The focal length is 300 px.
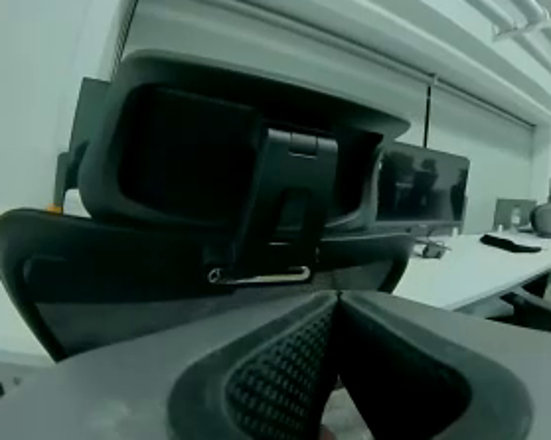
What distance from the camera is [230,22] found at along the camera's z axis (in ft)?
3.861

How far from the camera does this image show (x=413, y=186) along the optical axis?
119.5 centimetres

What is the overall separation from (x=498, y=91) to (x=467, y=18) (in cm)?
75.8

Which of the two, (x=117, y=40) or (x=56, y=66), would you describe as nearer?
(x=56, y=66)

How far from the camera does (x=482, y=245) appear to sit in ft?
4.735

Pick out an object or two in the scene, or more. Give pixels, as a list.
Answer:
- chair (222, 216)

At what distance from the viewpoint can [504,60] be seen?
5.068 ft

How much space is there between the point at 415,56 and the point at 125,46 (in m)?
1.568

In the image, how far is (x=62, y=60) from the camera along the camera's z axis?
0.809 metres

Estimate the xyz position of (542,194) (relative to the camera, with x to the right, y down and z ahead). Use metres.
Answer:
(2.769, -0.127, 2.392)

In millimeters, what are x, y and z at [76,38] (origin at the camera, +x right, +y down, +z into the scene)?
(-698, -559, 805)

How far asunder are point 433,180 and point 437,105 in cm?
89.6

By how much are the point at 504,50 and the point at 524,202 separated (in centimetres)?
121.2

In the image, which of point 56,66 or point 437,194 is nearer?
point 56,66

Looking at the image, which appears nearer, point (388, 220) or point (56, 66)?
point (56, 66)

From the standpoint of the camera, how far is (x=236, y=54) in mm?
1225

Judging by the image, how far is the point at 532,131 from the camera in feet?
7.934

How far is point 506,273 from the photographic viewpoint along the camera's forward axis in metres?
0.965
